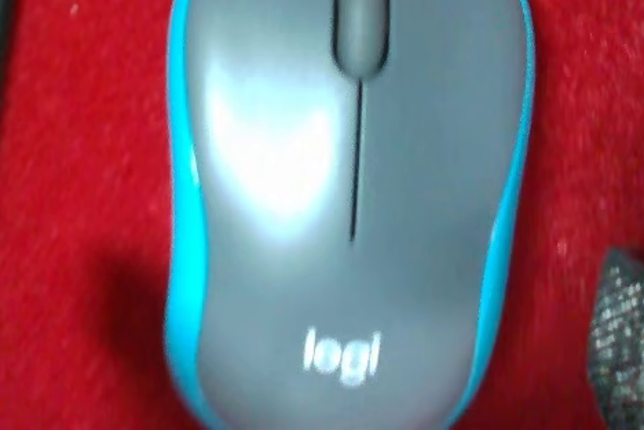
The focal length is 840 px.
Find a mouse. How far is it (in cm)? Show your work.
Location: (351, 33)
Edge pixels: (171, 156), (525, 160)
Apparent span = sqrt((525 - 171)**2 + (160 - 156)**2) = 354 px
Actual span ~ 5.3 cm
Depth = focal length * actual span / apparent span = 840 * 5.3 / 354 = 12.6 cm
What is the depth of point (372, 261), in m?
0.119
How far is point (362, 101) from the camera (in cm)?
11.8
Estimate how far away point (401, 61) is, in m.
0.119
